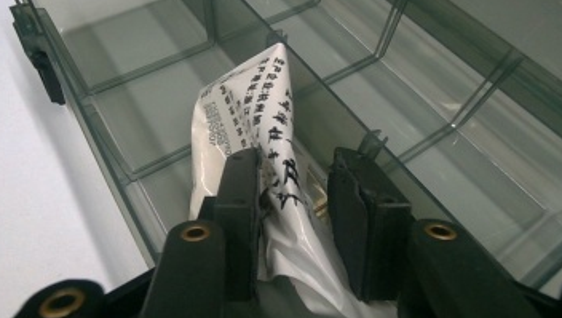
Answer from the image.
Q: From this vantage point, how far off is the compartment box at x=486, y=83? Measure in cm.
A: Roughly 13.1 cm from the viewpoint.
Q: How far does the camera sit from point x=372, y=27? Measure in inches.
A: About 6.5 in.
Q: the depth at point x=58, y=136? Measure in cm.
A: Looks like 13.7 cm.
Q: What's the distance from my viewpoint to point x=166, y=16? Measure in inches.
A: Somewhere near 6.9 in.
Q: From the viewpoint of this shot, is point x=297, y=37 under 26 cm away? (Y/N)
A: Y.
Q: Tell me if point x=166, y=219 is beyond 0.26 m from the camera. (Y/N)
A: N.
